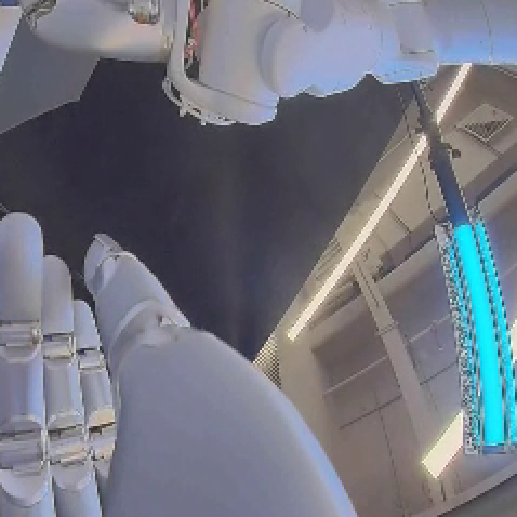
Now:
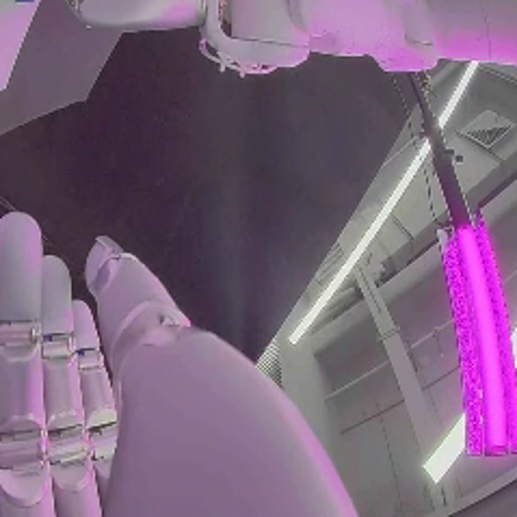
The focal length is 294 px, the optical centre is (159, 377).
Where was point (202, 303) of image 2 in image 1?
[199, 301]
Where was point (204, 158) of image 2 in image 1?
[199, 156]
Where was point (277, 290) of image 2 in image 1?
[274, 287]
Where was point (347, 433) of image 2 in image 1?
[345, 429]
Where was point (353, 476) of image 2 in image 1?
[352, 472]
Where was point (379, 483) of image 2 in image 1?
[378, 478]
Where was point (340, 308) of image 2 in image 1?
[338, 303]
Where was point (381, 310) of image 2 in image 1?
[379, 305]
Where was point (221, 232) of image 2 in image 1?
[217, 230]
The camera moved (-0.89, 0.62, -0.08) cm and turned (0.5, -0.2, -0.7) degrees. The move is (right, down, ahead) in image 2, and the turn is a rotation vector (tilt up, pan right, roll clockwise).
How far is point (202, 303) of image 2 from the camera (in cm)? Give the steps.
Match in image 1: (199, 301)
Lens distortion: too large to triangulate
Depth ≈ 130.2 cm
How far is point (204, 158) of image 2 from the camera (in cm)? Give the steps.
Match in image 1: (199, 156)
Lens distortion: too large to triangulate
Depth ≈ 97.2 cm
